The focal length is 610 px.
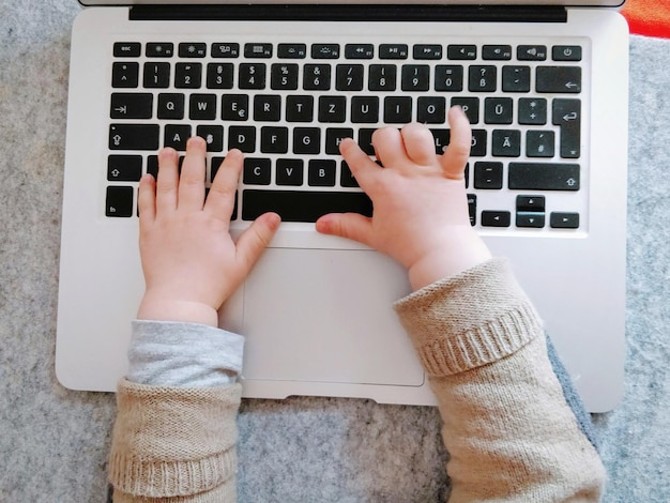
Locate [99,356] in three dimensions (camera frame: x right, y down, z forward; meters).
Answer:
(-0.20, 0.09, 0.52)

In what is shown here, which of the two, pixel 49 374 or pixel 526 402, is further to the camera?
pixel 49 374

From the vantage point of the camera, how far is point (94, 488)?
55 cm

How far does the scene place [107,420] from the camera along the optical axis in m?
0.55

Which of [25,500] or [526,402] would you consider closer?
[526,402]

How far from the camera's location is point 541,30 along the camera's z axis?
500mm

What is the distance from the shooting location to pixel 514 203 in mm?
490

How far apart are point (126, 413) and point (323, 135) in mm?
274

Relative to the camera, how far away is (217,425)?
490mm

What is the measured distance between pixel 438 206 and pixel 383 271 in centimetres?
7

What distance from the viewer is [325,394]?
51 cm

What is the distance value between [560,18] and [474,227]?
19cm

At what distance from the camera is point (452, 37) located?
504 millimetres

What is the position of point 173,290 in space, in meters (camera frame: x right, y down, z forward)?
(-0.13, 0.03, 0.50)

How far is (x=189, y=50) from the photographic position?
0.52 metres

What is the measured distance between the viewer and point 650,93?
55 centimetres

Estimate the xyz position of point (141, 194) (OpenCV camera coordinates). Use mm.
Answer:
(-161, -48, 508)

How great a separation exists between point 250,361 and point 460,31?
0.33 metres

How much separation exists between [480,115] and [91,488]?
47 cm

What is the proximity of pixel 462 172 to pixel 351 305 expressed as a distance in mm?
139
